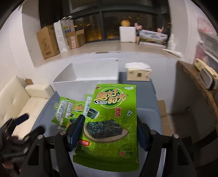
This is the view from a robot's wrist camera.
Question: Does the tissue box seen at (138, 73) appear closer to the camera than the surface at (97, 75) in this picture? Answer yes or no.
Answer: Yes.

Question: Work out which of the surface at (82, 69) and the surface at (103, 94) is closer to the camera.
Answer: The surface at (103, 94).

Question: If you measured from the camera, would the surface at (171, 101) or the surface at (129, 100) be closer?
Answer: The surface at (129, 100).

Question: Depth of the surface at (89, 161) from the viewer?
Answer: 7 centimetres.

Question: What depth does the camera see the surface at (73, 27) at?
Answer: 76 centimetres.

